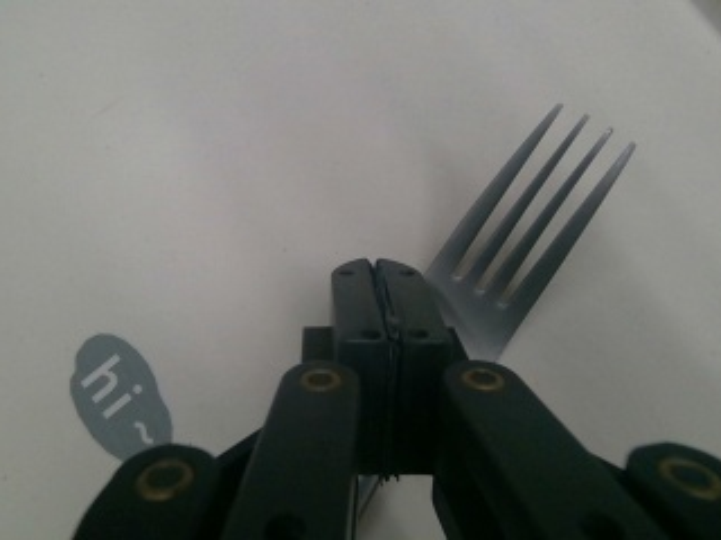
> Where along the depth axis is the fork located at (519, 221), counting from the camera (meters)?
0.122 metres from the camera.
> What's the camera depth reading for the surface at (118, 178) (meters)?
0.118 metres from the camera.
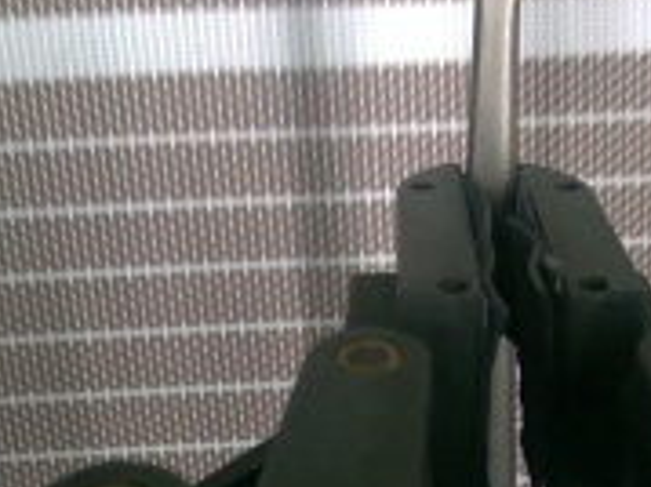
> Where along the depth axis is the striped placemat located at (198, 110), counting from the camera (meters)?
0.150 metres from the camera.
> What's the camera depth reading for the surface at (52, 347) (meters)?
0.166 metres from the camera.
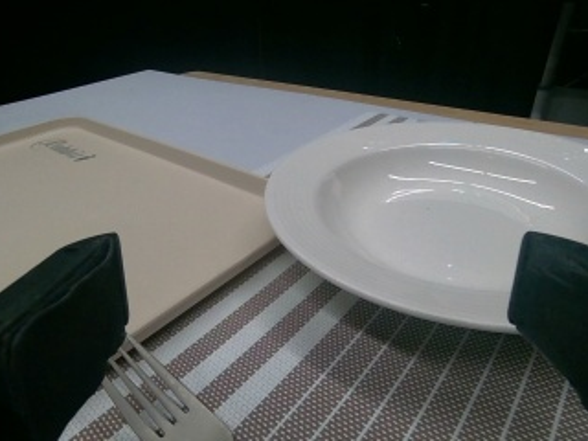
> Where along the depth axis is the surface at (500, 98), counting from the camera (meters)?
1.458 metres from the camera.
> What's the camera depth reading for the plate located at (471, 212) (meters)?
0.251 metres from the camera.
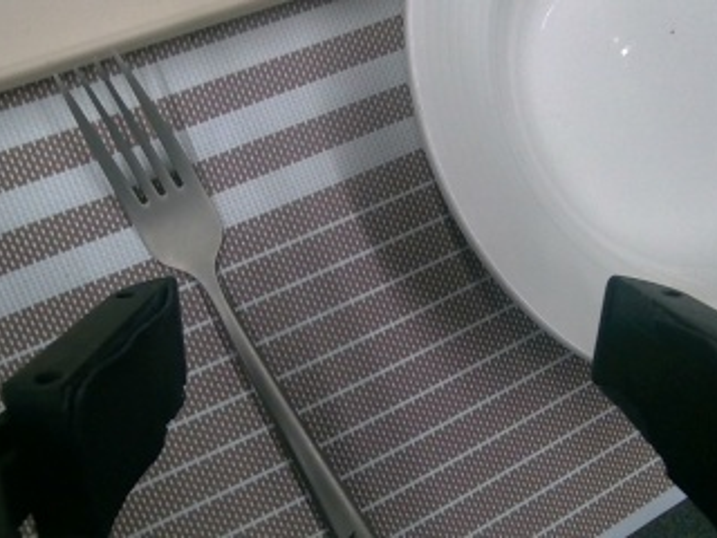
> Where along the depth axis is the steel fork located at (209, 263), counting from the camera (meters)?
0.150 metres from the camera.
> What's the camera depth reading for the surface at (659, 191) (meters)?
0.180 metres from the camera.
